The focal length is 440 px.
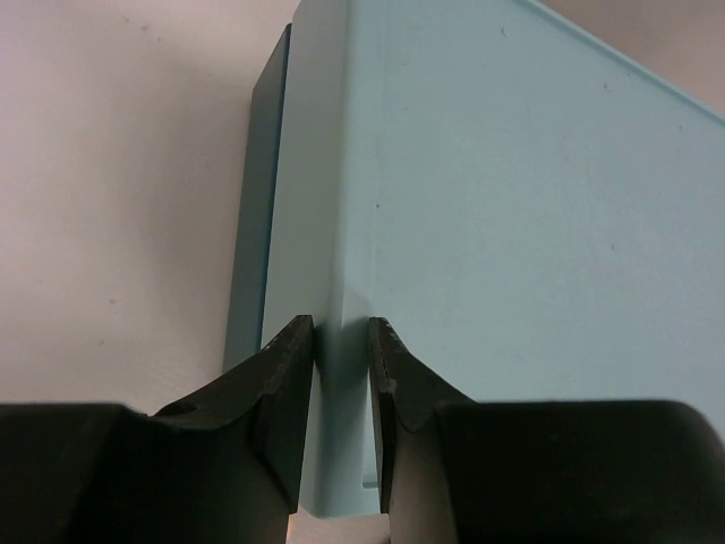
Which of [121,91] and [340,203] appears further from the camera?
[121,91]

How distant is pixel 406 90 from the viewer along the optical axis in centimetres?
17.9

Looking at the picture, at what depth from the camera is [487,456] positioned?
3.4 cm

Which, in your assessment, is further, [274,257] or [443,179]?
[274,257]

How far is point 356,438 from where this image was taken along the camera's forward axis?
0.14 meters

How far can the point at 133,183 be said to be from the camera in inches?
10.62

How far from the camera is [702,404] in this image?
0.25 meters

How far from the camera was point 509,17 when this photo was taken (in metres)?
0.21

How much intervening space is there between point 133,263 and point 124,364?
2.34 inches

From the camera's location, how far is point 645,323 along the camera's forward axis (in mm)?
238

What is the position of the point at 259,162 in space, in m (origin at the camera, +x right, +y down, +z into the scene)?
(-0.062, -0.068, 0.261)

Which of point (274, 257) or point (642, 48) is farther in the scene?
point (642, 48)

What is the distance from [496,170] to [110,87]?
0.784 feet

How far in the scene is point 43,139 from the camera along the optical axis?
250 millimetres

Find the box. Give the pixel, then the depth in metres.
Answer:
(510, 227), 0.195 metres

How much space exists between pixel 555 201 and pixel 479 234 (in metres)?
0.06

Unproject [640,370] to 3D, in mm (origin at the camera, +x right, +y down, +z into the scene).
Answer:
(144, 48, 229)

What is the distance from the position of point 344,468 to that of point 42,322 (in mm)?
200
